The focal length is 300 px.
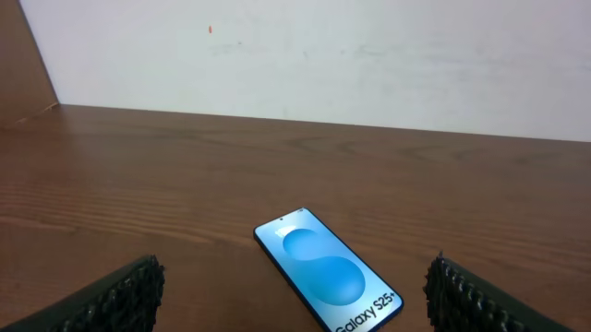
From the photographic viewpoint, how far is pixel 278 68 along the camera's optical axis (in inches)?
22.30

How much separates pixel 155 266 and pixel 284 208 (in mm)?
291

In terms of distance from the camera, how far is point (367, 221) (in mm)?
367

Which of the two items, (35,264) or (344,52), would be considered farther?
(344,52)

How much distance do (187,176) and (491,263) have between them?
1.291 ft

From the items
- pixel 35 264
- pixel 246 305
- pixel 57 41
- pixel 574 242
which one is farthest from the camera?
pixel 57 41

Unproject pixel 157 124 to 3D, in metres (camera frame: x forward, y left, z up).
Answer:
(0.576, 0.271, 0.082)

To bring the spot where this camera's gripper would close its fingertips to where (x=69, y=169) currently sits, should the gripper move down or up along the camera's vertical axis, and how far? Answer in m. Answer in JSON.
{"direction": "up", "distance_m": 0.030}

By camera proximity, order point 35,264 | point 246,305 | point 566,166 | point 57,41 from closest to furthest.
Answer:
point 246,305 < point 35,264 < point 566,166 < point 57,41

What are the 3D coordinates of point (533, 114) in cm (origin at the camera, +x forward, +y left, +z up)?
(57.9, -46.0, 10.1)

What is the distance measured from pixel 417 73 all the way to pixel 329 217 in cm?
34.9

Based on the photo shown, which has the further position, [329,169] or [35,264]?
[329,169]

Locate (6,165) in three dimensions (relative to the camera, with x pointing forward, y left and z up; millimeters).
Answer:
(434, 425, 1)

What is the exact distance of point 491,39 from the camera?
20.25 inches

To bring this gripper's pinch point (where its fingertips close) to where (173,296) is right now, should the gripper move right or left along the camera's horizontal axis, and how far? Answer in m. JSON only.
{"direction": "left", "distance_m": 0.112}

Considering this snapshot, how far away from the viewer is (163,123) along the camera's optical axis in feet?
1.91

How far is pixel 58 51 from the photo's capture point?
57.9cm

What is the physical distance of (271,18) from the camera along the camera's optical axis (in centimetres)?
52.3

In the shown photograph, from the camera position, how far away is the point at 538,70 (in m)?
0.54

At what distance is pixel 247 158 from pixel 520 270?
379mm

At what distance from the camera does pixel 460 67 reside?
0.54m

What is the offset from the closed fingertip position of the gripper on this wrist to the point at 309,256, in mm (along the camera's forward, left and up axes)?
(210, -13, -58)

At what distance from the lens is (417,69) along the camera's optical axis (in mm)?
550

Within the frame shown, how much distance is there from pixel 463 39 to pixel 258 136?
398 mm

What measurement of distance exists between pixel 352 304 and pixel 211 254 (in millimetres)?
150

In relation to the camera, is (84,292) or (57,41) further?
(57,41)

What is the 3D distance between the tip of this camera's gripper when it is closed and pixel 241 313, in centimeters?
19.5
